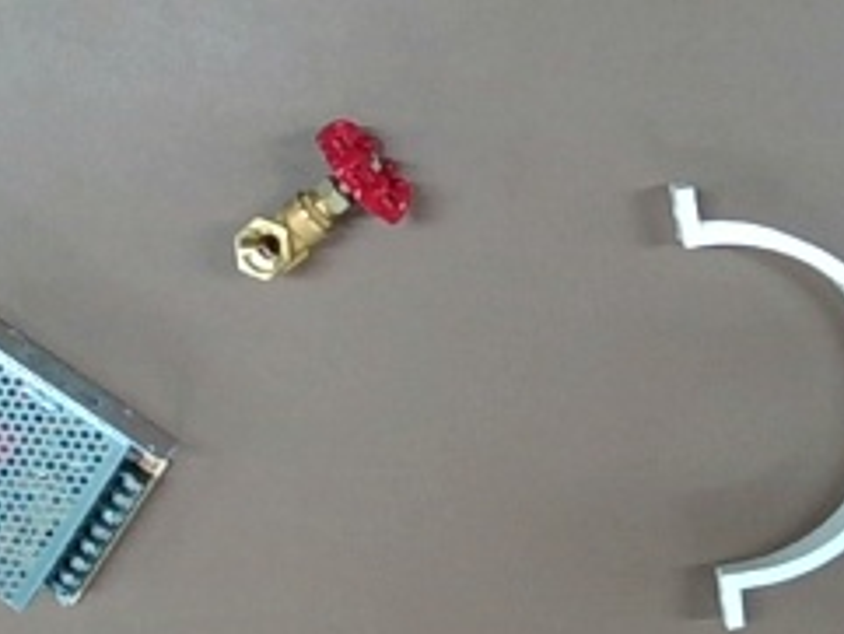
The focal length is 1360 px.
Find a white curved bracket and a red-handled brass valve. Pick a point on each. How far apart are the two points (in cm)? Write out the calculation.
White curved bracket: at (842, 527), depth ≈ 59.5 cm
Red-handled brass valve: at (358, 176), depth ≈ 56.9 cm
Difference across the image ≈ 26.0 cm
Depth difference = 59.5 - 56.9 = 2.6 cm
Straight-line distance = sqrt(difference across the image^2 + depth difference^2) = sqrt(26.0^2 + 2.6^2) = 26.1 cm
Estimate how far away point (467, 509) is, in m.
0.631
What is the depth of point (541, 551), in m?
0.632
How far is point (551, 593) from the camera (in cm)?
63.5
